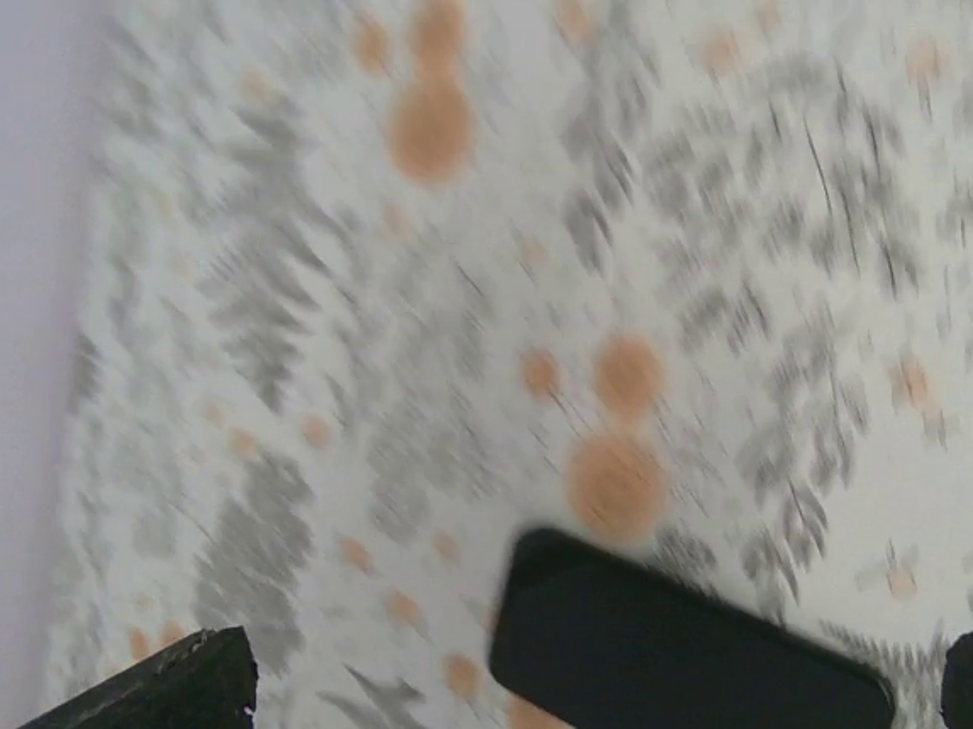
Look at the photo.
Check whether the plain black phone at (741, 711) sits less than 44 cm away from the jaw tips. True or false?
=> True.
